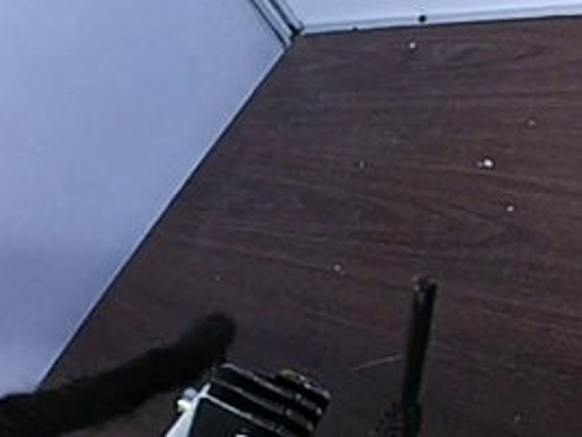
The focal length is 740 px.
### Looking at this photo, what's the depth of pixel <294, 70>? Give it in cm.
Its depth is about 82.7 cm.

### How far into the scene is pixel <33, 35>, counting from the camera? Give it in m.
I'd say 0.726 m.

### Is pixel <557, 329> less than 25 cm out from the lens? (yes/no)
no

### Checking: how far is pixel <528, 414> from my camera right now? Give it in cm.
40.3 cm or so.

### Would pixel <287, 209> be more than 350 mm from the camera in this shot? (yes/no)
yes

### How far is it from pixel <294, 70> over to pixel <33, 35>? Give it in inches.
Close to 11.6 in.

